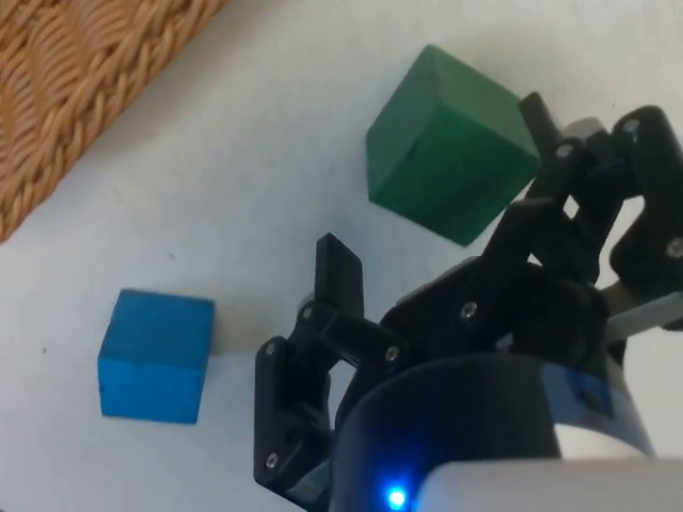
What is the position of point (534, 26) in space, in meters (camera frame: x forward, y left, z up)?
(0.256, -0.074, 0.094)

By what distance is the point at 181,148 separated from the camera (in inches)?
11.51

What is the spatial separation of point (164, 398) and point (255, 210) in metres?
0.109

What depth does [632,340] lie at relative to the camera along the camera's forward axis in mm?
382

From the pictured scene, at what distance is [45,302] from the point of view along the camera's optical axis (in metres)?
0.358

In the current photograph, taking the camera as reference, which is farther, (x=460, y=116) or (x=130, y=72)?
(x=460, y=116)

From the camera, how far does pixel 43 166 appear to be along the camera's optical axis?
22.7cm

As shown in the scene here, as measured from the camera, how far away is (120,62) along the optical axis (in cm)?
20.1

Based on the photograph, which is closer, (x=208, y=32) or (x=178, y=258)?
(x=208, y=32)

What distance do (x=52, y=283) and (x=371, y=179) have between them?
193mm

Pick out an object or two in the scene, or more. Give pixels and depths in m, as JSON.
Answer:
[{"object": "green block", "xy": [448, 160], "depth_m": 0.239}]

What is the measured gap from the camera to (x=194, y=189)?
307 millimetres

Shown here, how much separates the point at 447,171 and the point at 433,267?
10.6cm

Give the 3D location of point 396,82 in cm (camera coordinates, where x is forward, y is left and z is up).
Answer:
(27.1, -2.2, 7.7)

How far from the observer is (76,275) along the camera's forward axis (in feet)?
1.130

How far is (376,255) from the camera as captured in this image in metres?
0.335

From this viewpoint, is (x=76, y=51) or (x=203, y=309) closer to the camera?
(x=76, y=51)

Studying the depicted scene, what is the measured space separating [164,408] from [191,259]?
79 mm
